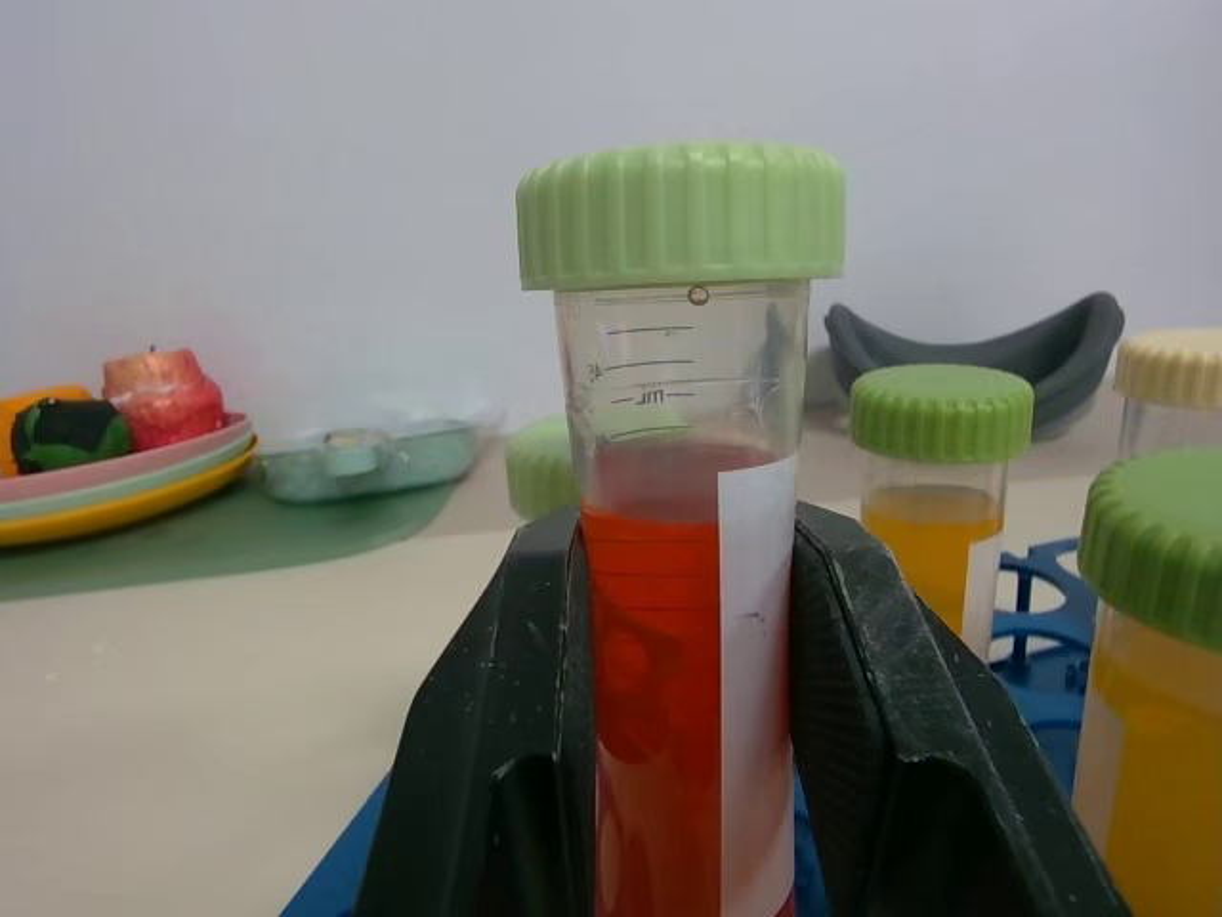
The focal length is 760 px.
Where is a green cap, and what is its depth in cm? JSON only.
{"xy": [676, 211], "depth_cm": 6.9}
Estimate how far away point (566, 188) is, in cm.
7.2
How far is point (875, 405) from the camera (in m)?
0.161
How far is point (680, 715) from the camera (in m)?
0.082
